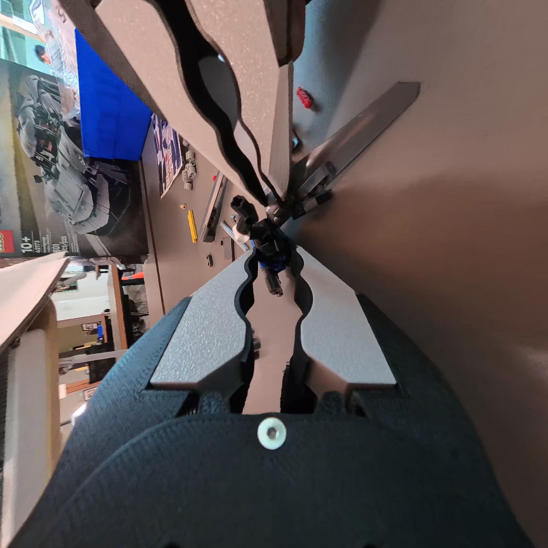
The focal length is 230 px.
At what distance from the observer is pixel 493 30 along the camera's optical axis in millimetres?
78

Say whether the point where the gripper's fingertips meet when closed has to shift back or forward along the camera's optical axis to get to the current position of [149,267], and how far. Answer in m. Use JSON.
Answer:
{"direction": "forward", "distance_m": 0.396}

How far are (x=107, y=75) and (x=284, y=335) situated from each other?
1.444ft

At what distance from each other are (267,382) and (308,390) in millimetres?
60

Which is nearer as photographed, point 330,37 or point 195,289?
point 330,37

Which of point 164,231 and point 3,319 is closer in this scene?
point 3,319

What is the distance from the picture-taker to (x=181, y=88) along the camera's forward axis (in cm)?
10.1

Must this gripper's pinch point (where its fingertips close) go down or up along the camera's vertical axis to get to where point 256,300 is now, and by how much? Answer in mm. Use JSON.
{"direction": "down", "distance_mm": 38}

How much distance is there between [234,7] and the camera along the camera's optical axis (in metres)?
0.08

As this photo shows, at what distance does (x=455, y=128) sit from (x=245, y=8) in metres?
0.09

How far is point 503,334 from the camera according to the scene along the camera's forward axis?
8.1 cm

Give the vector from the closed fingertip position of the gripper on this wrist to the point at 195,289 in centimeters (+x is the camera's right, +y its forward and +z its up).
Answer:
(-10.7, 16.4, -3.7)

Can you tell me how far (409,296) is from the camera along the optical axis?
4.11 inches

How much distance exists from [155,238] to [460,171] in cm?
49.7

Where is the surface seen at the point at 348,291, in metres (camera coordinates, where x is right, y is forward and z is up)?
(0.031, 0.096, -0.007)

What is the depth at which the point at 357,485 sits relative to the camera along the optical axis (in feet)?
0.14

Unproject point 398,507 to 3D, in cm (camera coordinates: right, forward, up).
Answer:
(2.2, 4.0, -4.0)

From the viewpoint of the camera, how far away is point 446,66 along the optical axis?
88 mm

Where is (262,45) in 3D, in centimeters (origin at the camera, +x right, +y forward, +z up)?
(-0.4, 8.4, 8.3)

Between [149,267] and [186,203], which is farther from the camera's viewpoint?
[149,267]

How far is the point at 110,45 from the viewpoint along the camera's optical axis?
0.10 m

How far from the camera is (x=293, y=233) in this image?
160 millimetres

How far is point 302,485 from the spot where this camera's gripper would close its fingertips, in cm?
12.2

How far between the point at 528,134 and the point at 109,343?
376.7 centimetres

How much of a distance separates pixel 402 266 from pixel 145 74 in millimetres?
143

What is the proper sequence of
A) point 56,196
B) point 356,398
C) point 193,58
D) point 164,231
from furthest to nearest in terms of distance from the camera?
1. point 56,196
2. point 164,231
3. point 193,58
4. point 356,398

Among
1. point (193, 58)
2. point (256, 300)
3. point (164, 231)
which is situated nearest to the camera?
point (193, 58)
